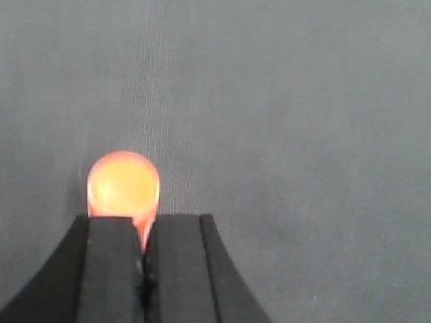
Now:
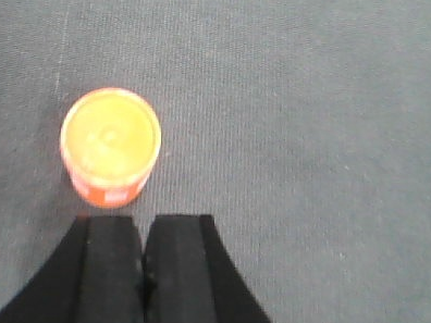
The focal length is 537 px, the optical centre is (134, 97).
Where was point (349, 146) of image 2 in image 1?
[313, 217]
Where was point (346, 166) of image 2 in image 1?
[312, 233]
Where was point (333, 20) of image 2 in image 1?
[291, 125]
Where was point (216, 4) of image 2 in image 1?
[200, 116]
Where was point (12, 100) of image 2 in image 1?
[44, 185]
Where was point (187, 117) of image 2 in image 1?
[182, 197]
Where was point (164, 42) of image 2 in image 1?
[162, 143]
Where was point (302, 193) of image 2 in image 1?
[278, 254]
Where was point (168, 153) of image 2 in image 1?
hidden
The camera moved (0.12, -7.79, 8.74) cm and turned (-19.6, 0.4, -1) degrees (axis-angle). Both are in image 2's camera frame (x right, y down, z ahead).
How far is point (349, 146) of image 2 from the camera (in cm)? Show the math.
In image 1: (313, 217)
Lens distortion: small
Without the rotation = (313, 217) rotated by (19.6, -0.4, 1) degrees = (305, 34)
Disparity in y = 34 − 146 = -112 px
Pixels from centre = 34 − 97 = -63 px
Depth = (focal length × move down − pixels from centre × move ahead) ÷ disparity = (537 × (-7.79) − (-63) × 8.74) ÷ (-112) = (-4183.23 − (-550.62)) ÷ (-112) = -3632.61 ÷ (-112) = 32.4 cm
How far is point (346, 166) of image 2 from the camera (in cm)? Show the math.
In image 1: (312, 233)
Lens distortion: small
Without the rotation = (312, 233) rotated by (19.6, -0.4, 1) degrees = (302, 49)
Disparity in y = 49 − 166 = -117 px
Pixels from centre = 49 − 97 = -48 px
Depth = (focal length × move down − pixels from centre × move ahead) ÷ disparity = (537 × (-7.79) − (-48) × 8.74) ÷ (-117) = (-4183.23 − (-419.52)) ÷ (-117) = -3763.71 ÷ (-117) = 32.2 cm
